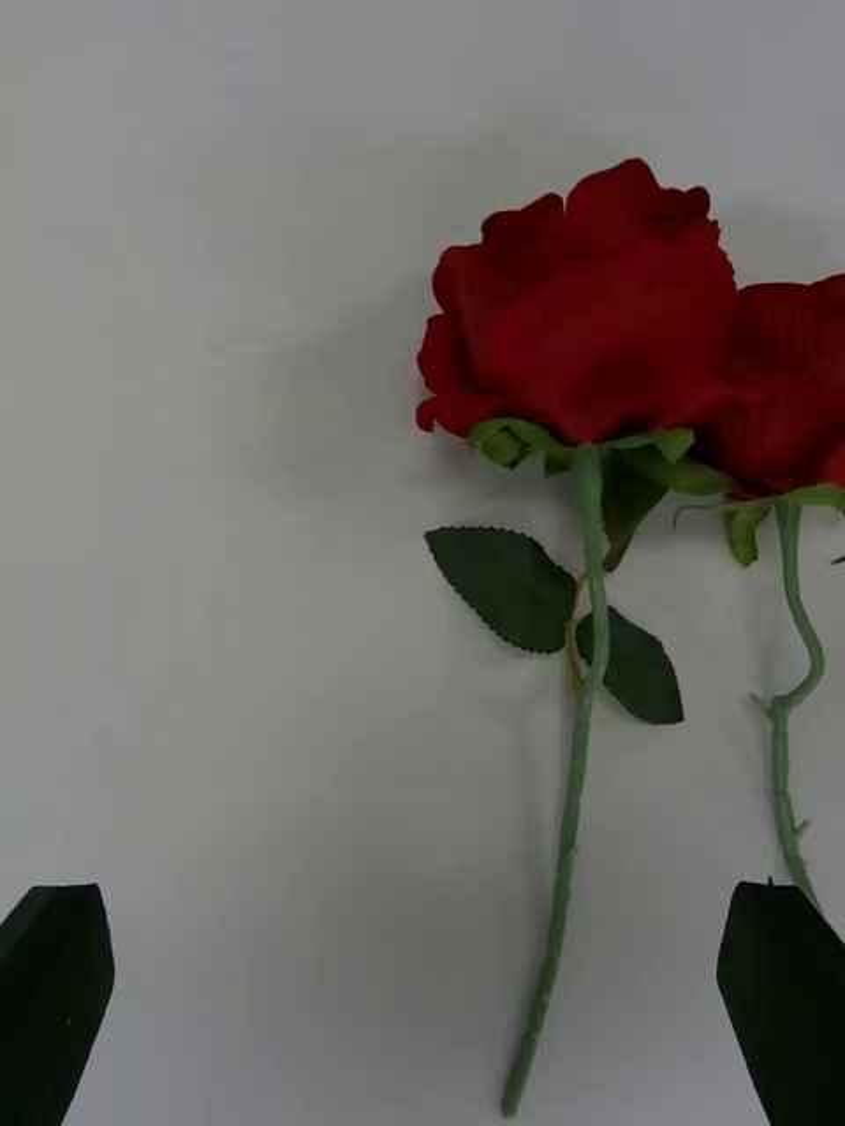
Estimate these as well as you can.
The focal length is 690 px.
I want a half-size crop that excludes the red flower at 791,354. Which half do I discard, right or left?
right
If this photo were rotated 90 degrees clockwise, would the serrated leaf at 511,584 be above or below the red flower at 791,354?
above
